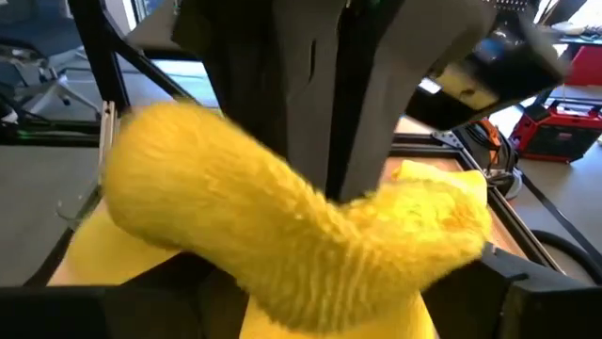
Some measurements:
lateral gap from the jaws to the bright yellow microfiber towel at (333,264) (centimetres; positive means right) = -0.5
